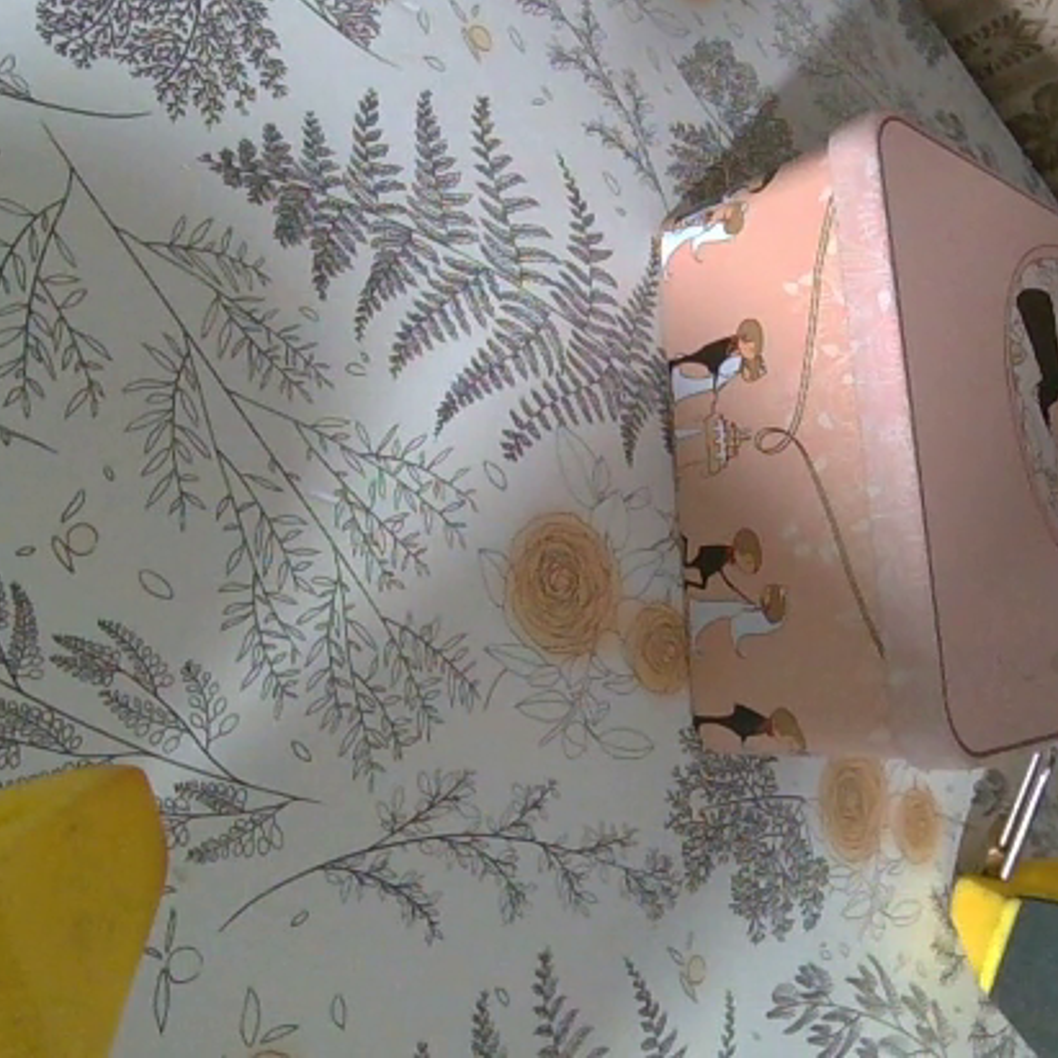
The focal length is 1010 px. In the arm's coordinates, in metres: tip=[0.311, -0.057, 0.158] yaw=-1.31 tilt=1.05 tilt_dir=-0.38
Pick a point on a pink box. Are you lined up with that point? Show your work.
Pink box: pixel (917, 361)
Where the gripper would land if it went straight down: (121, 792)
Gap right in the picture ≈ 0.153 m
Gap up in the picture ≈ 0.104 m
Picture right, in the arm's axes = (cos(yaw), sin(yaw)) = (cos(-1.31), sin(-1.31)) = (0.258, -0.966)
Picture up, in the arm's axes = (-sin(yaw), cos(yaw)) = (0.966, 0.258)
Move = gap right × picture right + gap up × picture up = 0.153 × (0.258, -0.966) + 0.104 × (0.966, 0.258) = (0.140, -0.121) m
Goal = tip + move = (0.311, -0.057) + (0.140, -0.121) = (0.451, -0.178) m
Distance to move = √(0.140² + (-0.121)²) = 0.185 m
Lined up (within 0.02 m)? 0.185 ≥ 0.02, so no
